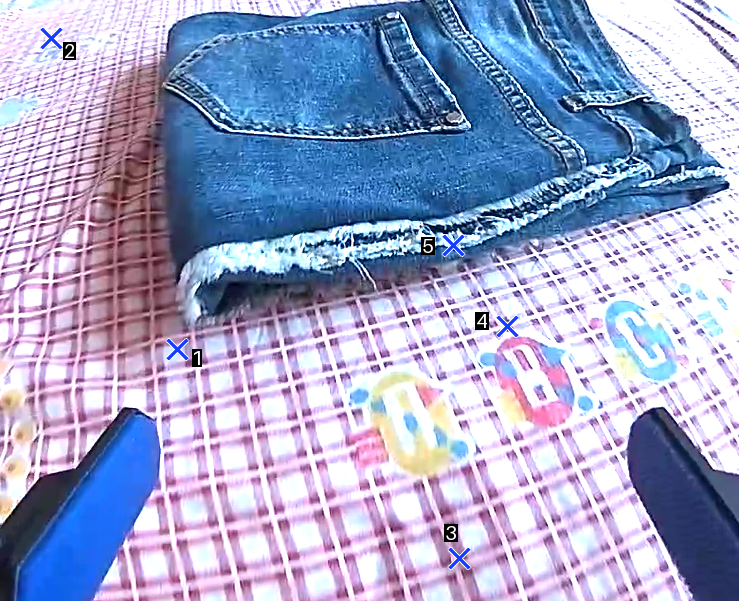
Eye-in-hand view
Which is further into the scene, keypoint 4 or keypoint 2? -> Keypoint 2
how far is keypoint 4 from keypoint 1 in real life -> 12.1 centimeters
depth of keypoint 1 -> 20.4 centimeters
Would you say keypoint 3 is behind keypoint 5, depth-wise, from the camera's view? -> No
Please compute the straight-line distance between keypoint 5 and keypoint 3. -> 11.2 centimeters
